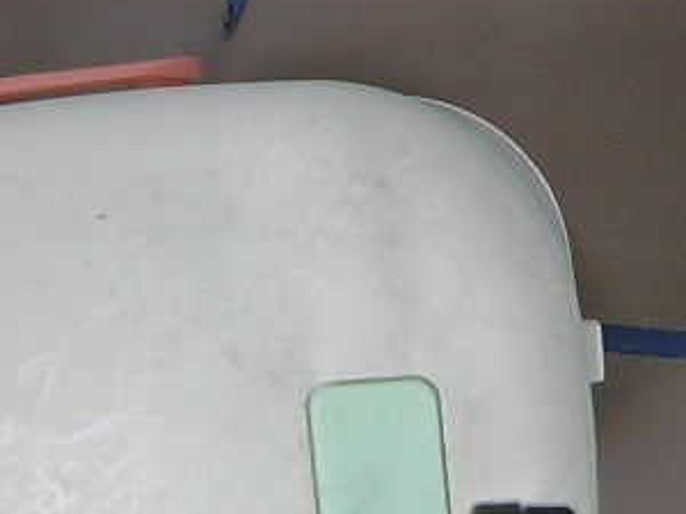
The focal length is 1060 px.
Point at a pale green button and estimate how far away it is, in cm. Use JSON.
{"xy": [376, 428], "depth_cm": 20.1}
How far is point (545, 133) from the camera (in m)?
0.38
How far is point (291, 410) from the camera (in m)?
0.20
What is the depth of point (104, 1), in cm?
39.8
